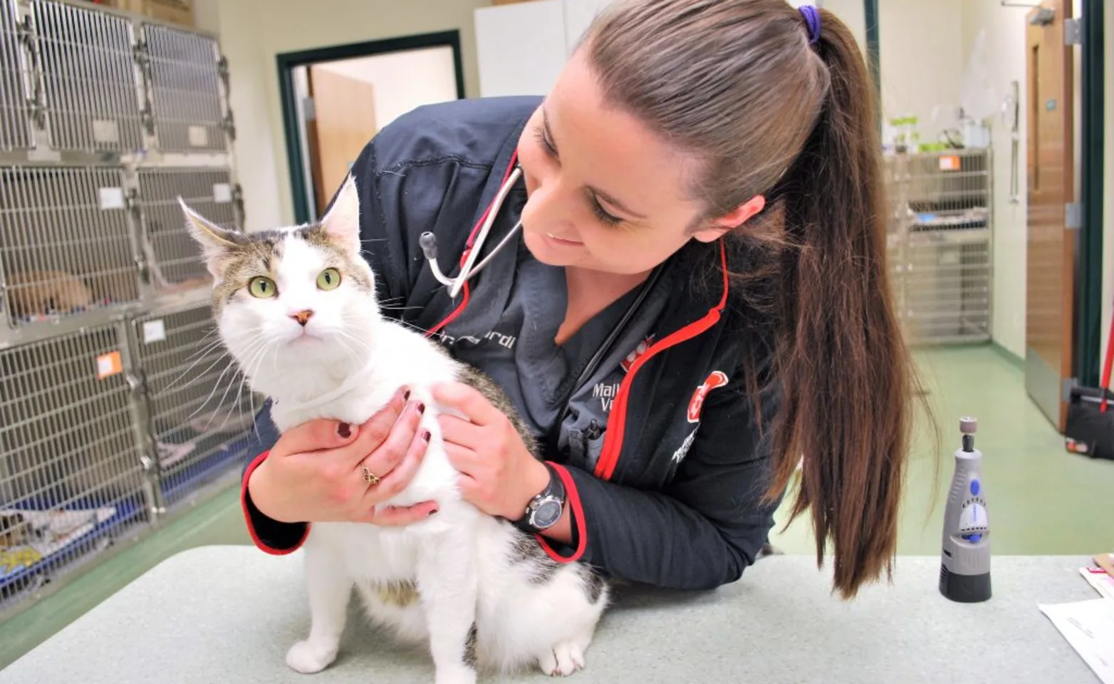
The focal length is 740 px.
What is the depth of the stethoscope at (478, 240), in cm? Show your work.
Edge pixels: (419, 245), (522, 172)
Physical span parallel to the image plane ~ 16.6 cm
Apparent span = sqrt((522 - 419)**2 + (245 - 172)**2) = 126 px
Distance = focal length * physical span / apparent span = 740 * 16.6 / 126 = 97.5 cm
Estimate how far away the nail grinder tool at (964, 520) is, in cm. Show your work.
Edge pixels: (965, 417), (964, 602)
Physical span parallel to the image plane ~ 25.4 cm
Apparent span = sqrt((965 - 964)**2 + (602 - 417)**2) = 185 px
Distance = focal length * physical span / apparent span = 740 * 25.4 / 185 = 101.6 cm
